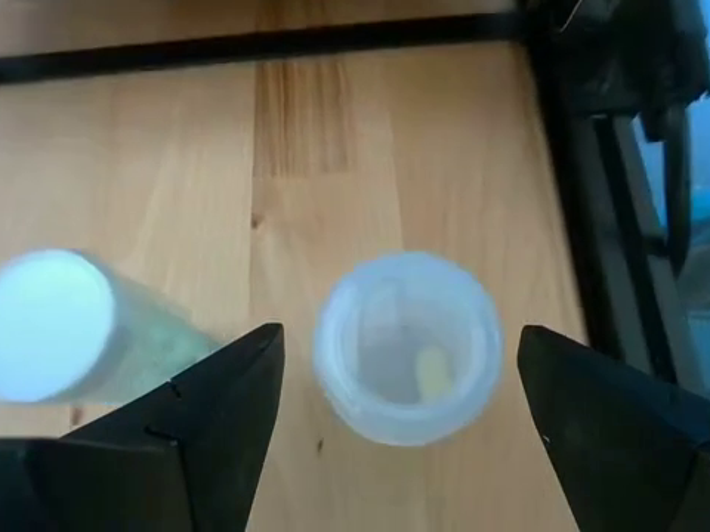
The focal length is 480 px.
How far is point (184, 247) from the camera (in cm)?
15.0
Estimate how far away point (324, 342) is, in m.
0.079
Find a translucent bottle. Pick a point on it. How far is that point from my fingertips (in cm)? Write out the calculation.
Where the fingertips would meet: at (402, 354), depth ≈ 11.0 cm
Translucent bottle: at (76, 339), depth ≈ 7.8 cm
Forward = object depth - fingertip depth = 7.8 - 11.0 = -3.2 cm
Right of the fingertips ≈ -5.6 cm
Down from the fingertips ≈ -0.8 cm
Distance = sqrt(forward^2 + right^2 + down^2) = sqrt((-3.2)^2 + (-5.6)^2 + (-0.8)^2) = 6.5 cm
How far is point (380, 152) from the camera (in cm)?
15.8
